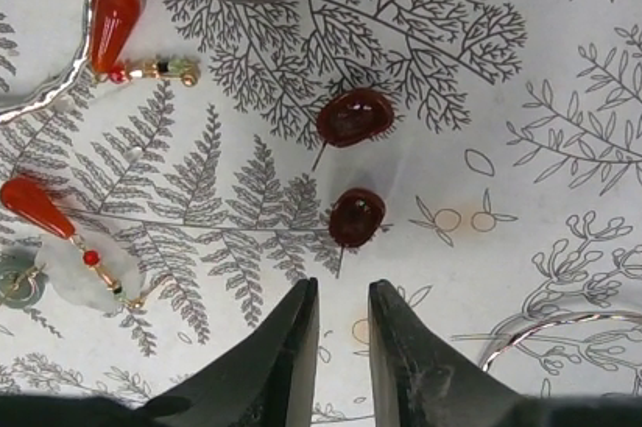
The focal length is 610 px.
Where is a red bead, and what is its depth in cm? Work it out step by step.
Position in the image: (24, 197)
Endpoints: (7, 181), (63, 237)
Size in the image = √((63 - 7)² + (237 - 181)²) = 79 px
Physical size ≈ 2.0 cm
Depth = focal length · physical size / size in the image = 610 · 2.0 / 79 = 15.4 cm
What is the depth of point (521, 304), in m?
0.17
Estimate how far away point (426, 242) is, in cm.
15.9
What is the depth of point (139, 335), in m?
0.19
